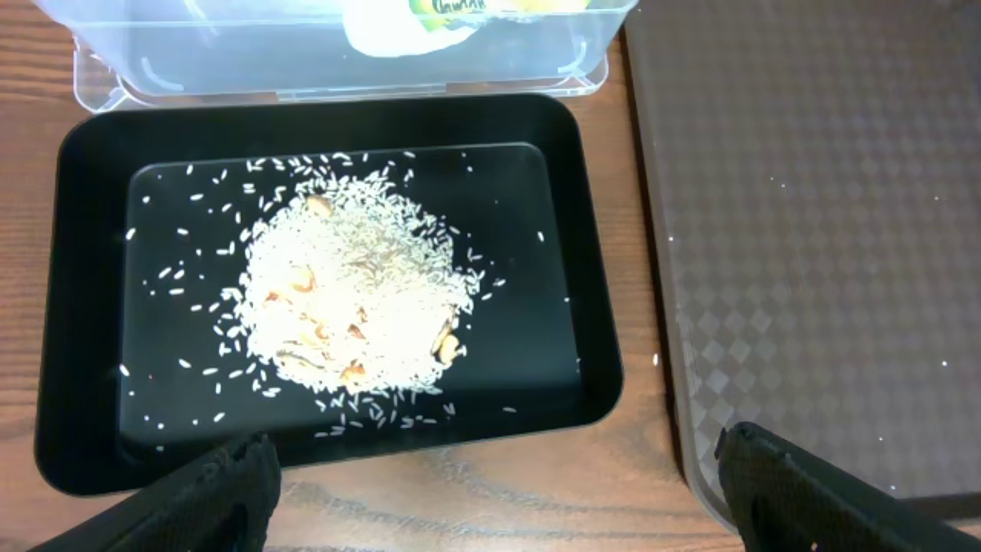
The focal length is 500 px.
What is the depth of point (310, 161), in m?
0.303
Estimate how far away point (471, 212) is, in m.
0.308
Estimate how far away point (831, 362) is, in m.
0.313
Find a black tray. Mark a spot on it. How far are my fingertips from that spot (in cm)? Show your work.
Where the fingertips would meet: pixel (489, 453), depth ≈ 9.5 cm
Black tray: pixel (495, 163), depth ≈ 31.8 cm
Ahead = object depth - fingertip depth = 31.8 - 9.5 = 22.3 cm
Right of the fingertips ≈ 0.2 cm
Down from the fingertips ≈ -10.6 cm
Distance = √(ahead² + right² + down²) = √(22.3² + 0.2² + (-10.6)²) = 24.7 cm
